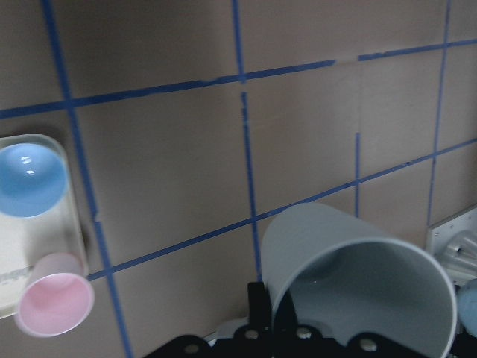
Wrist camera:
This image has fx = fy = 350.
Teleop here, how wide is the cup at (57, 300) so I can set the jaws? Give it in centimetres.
7.6 cm
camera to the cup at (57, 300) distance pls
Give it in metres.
0.432 m
